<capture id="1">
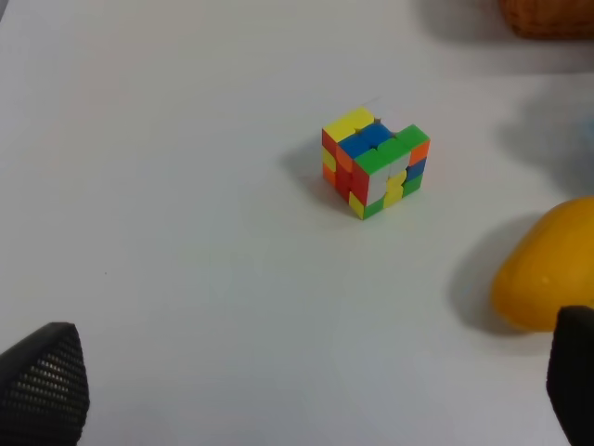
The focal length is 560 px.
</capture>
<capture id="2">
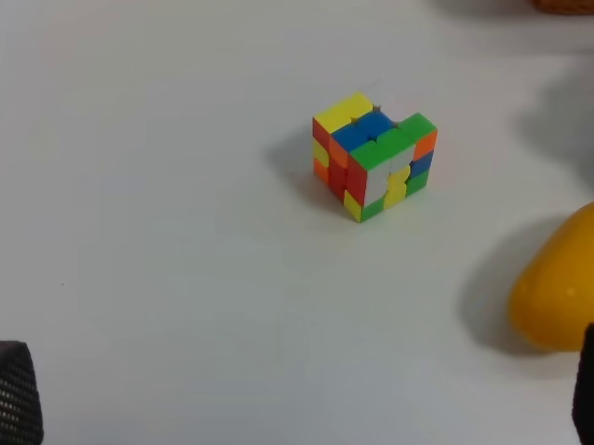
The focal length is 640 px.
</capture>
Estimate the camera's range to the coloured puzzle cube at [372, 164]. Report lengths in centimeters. Around 30.5 cm.
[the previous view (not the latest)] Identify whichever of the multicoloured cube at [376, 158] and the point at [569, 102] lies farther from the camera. Probably the point at [569, 102].
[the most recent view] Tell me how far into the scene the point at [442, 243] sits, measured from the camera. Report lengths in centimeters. 33.6 cm from the camera.
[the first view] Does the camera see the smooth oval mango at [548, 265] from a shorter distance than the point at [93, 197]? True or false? True.
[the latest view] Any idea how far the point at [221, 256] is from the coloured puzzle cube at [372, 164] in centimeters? It comes to 10.0 cm.
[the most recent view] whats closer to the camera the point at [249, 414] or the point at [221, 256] The nearer one is the point at [249, 414].
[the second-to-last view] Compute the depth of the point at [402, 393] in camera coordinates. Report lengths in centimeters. Roughly 26.5 cm.
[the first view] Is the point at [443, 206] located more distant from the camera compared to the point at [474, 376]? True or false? True.
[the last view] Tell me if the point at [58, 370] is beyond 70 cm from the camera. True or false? False.
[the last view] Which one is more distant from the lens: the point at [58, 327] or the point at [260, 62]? The point at [260, 62] is further away.
